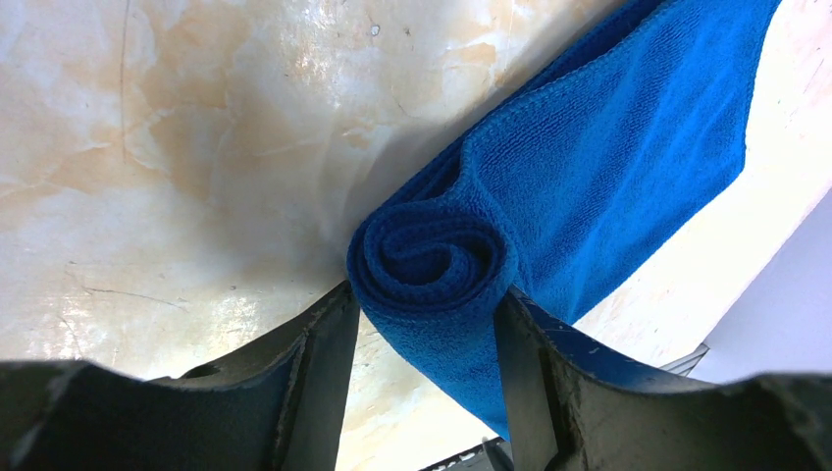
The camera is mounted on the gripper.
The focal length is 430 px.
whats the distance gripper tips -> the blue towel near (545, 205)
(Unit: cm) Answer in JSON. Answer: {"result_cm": 5.8}
